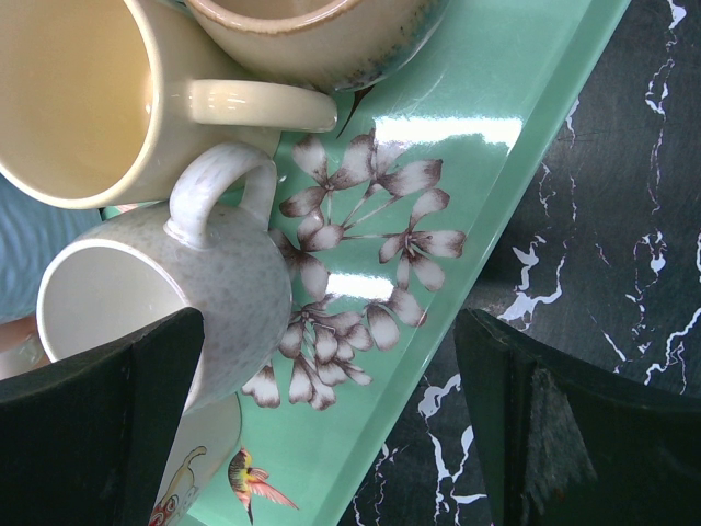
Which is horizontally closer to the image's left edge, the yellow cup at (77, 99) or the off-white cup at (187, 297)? the yellow cup
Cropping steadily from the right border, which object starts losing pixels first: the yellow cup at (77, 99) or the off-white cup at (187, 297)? the off-white cup
